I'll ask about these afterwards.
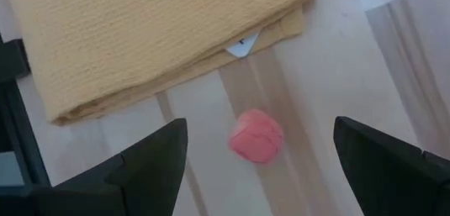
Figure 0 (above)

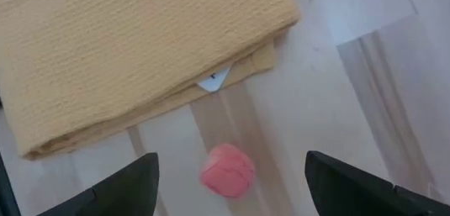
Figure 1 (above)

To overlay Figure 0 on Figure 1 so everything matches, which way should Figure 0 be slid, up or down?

down

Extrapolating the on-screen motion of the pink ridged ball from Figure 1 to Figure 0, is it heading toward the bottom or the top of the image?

the top

